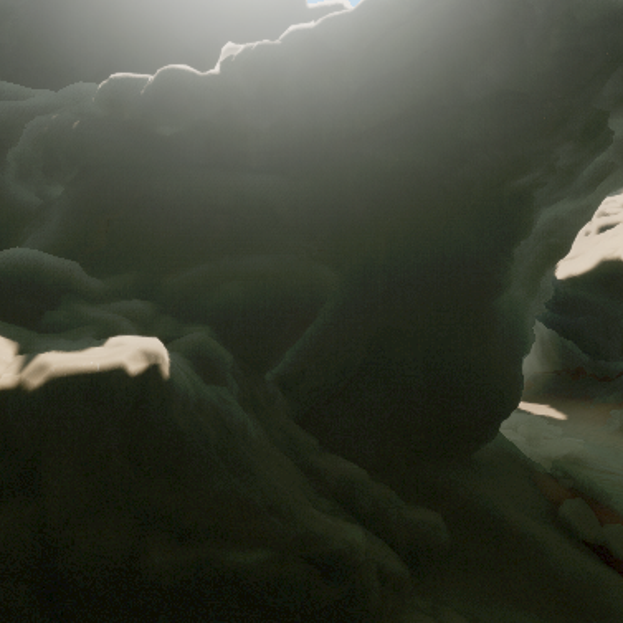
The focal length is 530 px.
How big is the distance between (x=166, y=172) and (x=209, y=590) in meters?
12.4

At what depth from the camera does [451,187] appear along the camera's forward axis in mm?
15616

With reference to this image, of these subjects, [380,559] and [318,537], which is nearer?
[318,537]

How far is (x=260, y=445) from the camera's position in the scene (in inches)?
381

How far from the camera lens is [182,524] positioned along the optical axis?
7.17 m

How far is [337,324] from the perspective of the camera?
14099mm

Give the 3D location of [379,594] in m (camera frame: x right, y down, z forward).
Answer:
(1.02, 4.46, 9.16)

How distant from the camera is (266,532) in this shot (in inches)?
319

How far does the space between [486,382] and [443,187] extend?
5546mm

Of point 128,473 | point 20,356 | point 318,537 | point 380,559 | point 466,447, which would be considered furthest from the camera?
point 466,447

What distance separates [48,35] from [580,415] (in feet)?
158

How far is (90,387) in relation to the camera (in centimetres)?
694

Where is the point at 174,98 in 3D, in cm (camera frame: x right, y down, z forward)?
(-456, -709, 1653)

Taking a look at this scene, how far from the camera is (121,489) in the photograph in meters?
6.85

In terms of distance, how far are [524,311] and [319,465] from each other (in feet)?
27.9

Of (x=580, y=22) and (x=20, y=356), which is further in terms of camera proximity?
(x=580, y=22)

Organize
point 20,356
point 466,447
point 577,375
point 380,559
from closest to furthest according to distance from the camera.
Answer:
point 20,356
point 380,559
point 466,447
point 577,375

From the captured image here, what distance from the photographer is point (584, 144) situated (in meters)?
15.3

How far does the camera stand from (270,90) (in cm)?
1776

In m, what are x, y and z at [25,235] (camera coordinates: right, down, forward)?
(-9.70, -2.58, 16.84)

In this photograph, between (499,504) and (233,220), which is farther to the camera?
(233,220)

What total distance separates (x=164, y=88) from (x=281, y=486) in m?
13.1

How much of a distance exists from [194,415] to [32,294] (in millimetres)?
5286
